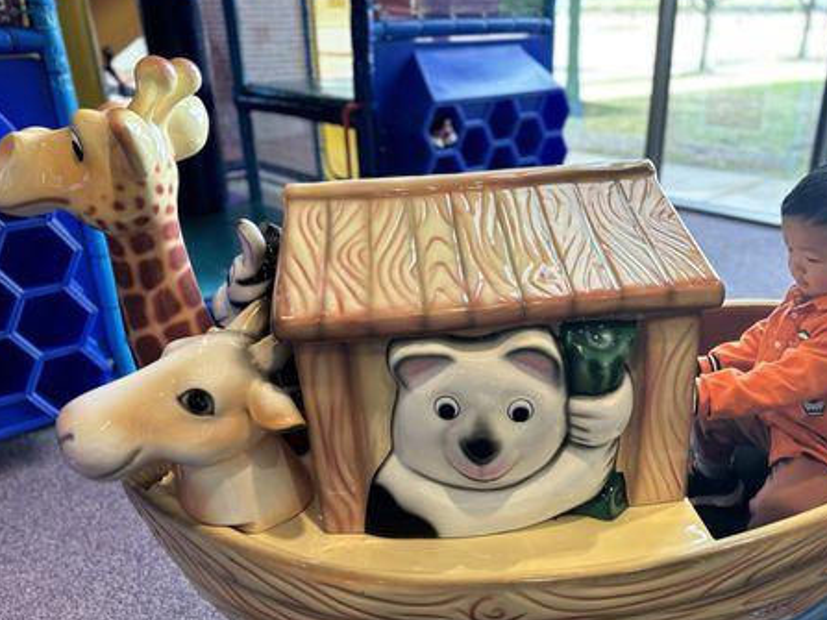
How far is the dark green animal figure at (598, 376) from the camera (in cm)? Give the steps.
Opposite edges: (598, 320), (598, 518)
True size ~ 14.3 cm
Size in the image = 518 - 320 = 198 px
Focal length ~ 780 px
Distance = focal length * true size / size in the image = 780 * 14.3 / 198 = 56.3 cm
